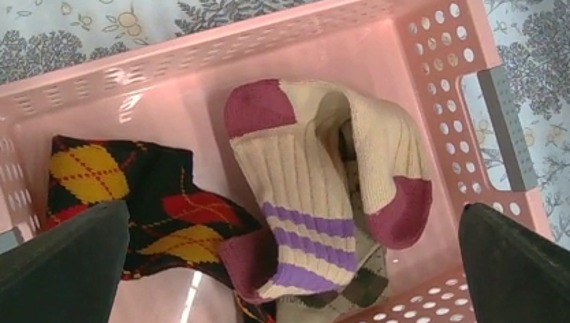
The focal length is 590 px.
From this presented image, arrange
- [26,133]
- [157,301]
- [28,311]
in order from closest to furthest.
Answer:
[28,311] → [26,133] → [157,301]

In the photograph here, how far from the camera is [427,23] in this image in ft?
1.299

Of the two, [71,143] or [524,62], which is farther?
[524,62]

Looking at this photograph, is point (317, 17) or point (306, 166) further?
point (306, 166)

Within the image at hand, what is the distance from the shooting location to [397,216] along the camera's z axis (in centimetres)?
36.7

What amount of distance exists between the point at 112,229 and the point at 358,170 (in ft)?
0.844

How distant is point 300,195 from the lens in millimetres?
356

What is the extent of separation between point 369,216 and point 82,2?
0.221 meters

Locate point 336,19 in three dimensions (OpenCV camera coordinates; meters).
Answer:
(0.033, -0.090, 0.370)

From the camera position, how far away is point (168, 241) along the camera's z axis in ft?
1.076

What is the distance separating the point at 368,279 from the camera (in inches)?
15.38

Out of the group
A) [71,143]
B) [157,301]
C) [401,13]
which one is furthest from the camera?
[401,13]

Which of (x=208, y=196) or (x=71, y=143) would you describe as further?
(x=208, y=196)

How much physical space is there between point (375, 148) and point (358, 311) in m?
0.127

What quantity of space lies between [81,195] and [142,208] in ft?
0.128

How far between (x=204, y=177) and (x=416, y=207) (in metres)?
0.138

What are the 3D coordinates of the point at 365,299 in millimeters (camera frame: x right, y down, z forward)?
(53, 90, 389)

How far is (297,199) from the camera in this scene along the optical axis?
0.352 meters

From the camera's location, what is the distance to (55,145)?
32.0 centimetres

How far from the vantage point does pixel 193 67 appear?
1.216ft

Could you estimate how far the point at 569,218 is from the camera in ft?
1.556

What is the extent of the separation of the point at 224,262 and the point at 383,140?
116mm

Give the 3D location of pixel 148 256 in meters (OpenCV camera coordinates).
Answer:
(-0.074, 0.051, 0.322)
